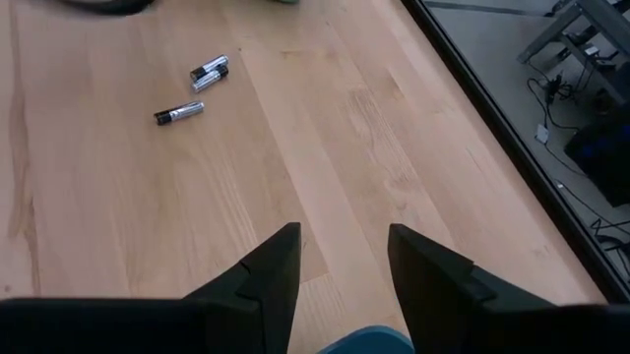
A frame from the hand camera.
Test item: indicate whether the black frame rail at (492, 109) is located left or right of the gripper. Answer in JSON.
Answer: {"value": "right"}
Tell me whether the jaws would still fall short of the black frame rail at (492, 109) once pushed 30 inches along their axis. Answer in JSON.
Answer: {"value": false}
